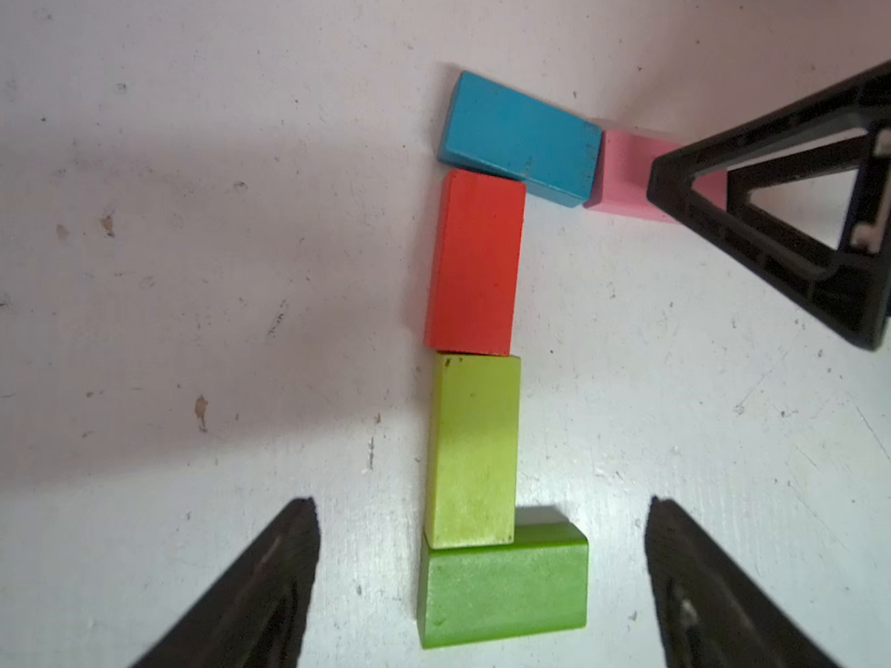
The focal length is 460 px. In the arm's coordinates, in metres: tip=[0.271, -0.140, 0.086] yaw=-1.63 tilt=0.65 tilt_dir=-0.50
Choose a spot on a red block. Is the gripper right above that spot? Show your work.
Red block: at (472, 260)
Spot straight below the gripper: (416, 442)
Offset right in the picture ≈ 0.016 m
Offset up in the picture ≈ 0.060 m
Picture right, in the arm's axes = (cos(yaw), sin(yaw)) = (cos(-1.63), sin(-1.63)) = (-0.059, -0.998)
Picture up, in the arm's axes = (-sin(yaw), cos(yaw)) = (0.998, -0.059)
Move = offset right * picture right + offset up * picture up = 0.016 * (-0.059, -0.998) + 0.060 * (0.998, -0.059) = (0.059, -0.020) m
Goal = tip + move = (0.271, -0.140) + (0.059, -0.020) = (0.330, -0.160) m
Distance to move = sqrt(0.059^2 + (-0.020)^2) = 0.062 m
Lined up (within 0.02 m)? 0.062 >= 0.02, so no
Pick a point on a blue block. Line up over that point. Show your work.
Blue block: at (519, 138)
Spot straight below the gripper: (416, 442)
Offset right in the picture ≈ 0.034 m
Offset up in the picture ≈ 0.102 m
Picture right, in the arm's axes = (cos(yaw), sin(yaw)) = (cos(-1.63), sin(-1.63)) = (-0.059, -0.998)
Picture up, in the arm's axes = (-sin(yaw), cos(yaw)) = (0.998, -0.059)
Move = offset right * picture right + offset up * picture up = 0.034 * (-0.059, -0.998) + 0.102 * (0.998, -0.059) = (0.100, -0.040) m
Goal = tip + move = (0.271, -0.140) + (0.100, -0.040) = (0.371, -0.180) m
Distance to move = sqrt(0.100^2 + (-0.040)^2) = 0.108 m
Lined up before moving (within 0.02 m)? 0.108 >= 0.02, so no
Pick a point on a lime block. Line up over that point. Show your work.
Lime block: at (472, 450)
Spot straight below the gripper: (416, 442)
Offset right in the picture ≈ 0.017 m
Offset up in the picture ≈ -0.001 m
Picture right, in the arm's axes = (cos(yaw), sin(yaw)) = (cos(-1.63), sin(-1.63)) = (-0.059, -0.998)
Picture up, in the arm's axes = (-sin(yaw), cos(yaw)) = (0.998, -0.059)
Move = offset right * picture right + offset up * picture up = 0.017 * (-0.059, -0.998) + (-0.001) * (0.998, -0.059) = (-0.002, -0.017) m
Goal = tip + move = (0.271, -0.140) + (-0.002, -0.017) = (0.269, -0.157) m
Distance to move = sqrt((-0.002)^2 + (-0.017)^2) = 0.017 m
Lined up before moving (within 0.02 m)? 0.017 < 0.02, so yes
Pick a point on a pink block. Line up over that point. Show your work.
Pink block: at (627, 176)
Spot straight below the gripper: (416, 442)
Offset right in the picture ≈ 0.079 m
Offset up in the picture ≈ 0.093 m
Picture right, in the arm's axes = (cos(yaw), sin(yaw)) = (cos(-1.63), sin(-1.63)) = (-0.059, -0.998)
Picture up, in the arm's axes = (-sin(yaw), cos(yaw)) = (0.998, -0.059)
Move = offset right * picture right + offset up * picture up = 0.079 * (-0.059, -0.998) + 0.093 * (0.998, -0.059) = (0.088, -0.084) m
Goal = tip + move = (0.271, -0.140) + (0.088, -0.084) = (0.359, -0.224) m
Distance to move = sqrt(0.088^2 + (-0.084)^2) = 0.122 m
Lined up before moving (within 0.02 m)? 0.122 >= 0.02, so no
